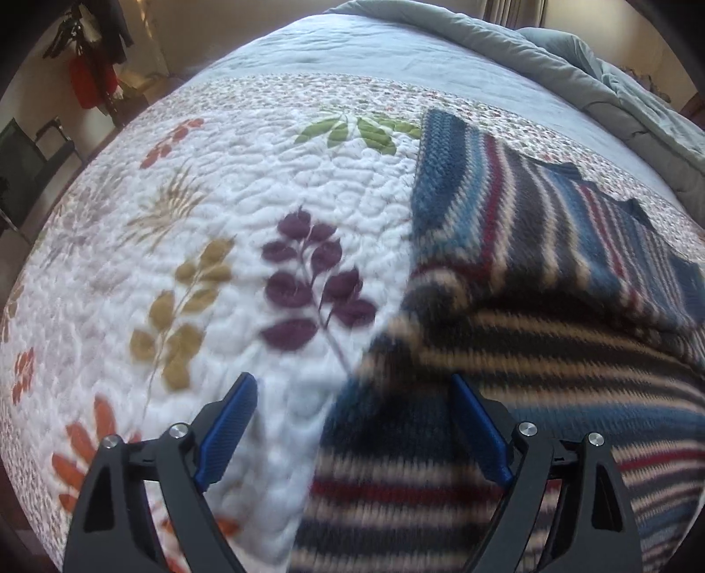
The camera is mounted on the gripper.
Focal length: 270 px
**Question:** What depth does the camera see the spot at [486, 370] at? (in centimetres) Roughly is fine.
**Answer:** Approximately 12 cm

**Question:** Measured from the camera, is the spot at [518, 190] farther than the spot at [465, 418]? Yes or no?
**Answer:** Yes

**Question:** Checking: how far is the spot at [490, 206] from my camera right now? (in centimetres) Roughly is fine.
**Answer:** Approximately 12 cm

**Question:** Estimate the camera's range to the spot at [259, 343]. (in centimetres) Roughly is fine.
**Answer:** Approximately 13 cm

